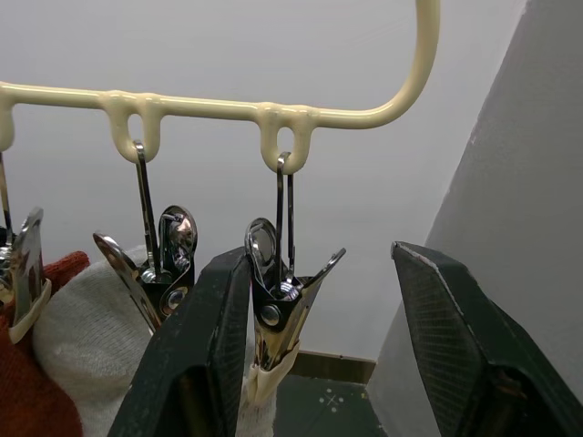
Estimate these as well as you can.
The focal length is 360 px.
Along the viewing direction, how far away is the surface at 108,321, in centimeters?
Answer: 12.7 cm
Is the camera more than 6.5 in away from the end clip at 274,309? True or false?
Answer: false
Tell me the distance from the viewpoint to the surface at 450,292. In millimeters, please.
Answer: 73 mm
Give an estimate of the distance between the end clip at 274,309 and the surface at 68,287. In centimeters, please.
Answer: 7.6 cm
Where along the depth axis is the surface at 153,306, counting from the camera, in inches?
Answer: 4.0 in
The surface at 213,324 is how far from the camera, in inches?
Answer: 2.7 in
